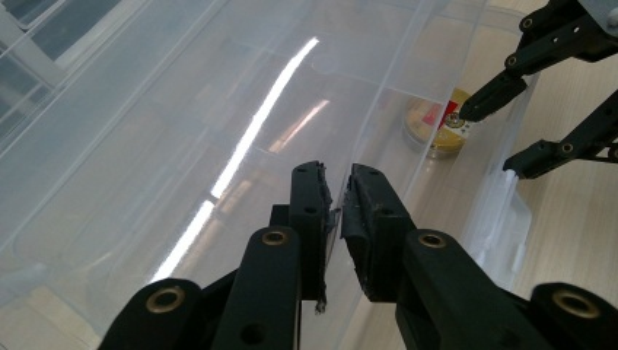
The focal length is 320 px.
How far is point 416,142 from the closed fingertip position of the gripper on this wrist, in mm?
203

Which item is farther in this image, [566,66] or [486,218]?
[566,66]

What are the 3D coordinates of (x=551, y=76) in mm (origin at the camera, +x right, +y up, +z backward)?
(253, 103, -327)

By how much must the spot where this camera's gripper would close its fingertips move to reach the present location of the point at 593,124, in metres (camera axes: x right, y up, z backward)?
(0.136, 0.033, -0.047)

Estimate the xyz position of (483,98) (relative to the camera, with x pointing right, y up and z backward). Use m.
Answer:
(0.116, 0.051, -0.210)

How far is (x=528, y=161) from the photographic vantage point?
18.3 cm

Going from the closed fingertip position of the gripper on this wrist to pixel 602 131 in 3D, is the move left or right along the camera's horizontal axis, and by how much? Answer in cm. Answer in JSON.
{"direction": "right", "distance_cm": 13.8}

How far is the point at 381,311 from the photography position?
24.7cm

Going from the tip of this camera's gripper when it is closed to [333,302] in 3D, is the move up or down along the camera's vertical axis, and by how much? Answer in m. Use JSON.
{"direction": "down", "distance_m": 0.094}

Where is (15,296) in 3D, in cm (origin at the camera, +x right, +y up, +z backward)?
(-24.8, -10.2, -26.6)

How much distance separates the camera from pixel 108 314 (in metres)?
0.254

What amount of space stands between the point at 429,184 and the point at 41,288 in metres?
0.348

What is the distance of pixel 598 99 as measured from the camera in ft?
1.008

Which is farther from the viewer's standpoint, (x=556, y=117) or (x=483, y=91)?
(x=556, y=117)

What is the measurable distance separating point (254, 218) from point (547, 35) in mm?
238

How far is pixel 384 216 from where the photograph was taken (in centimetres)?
7.7

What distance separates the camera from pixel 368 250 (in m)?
0.083

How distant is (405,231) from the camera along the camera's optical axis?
7.7 cm

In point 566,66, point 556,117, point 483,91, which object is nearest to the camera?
point 483,91

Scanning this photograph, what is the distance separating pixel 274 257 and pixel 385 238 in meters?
0.028

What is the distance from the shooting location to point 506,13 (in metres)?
0.299

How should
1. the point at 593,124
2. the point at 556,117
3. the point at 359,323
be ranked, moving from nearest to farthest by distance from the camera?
the point at 593,124
the point at 359,323
the point at 556,117

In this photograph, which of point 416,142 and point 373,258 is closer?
point 373,258

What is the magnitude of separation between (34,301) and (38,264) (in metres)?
0.029

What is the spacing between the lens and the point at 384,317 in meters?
0.245

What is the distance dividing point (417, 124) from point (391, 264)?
0.239 metres

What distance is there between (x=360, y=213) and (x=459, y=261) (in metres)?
0.032
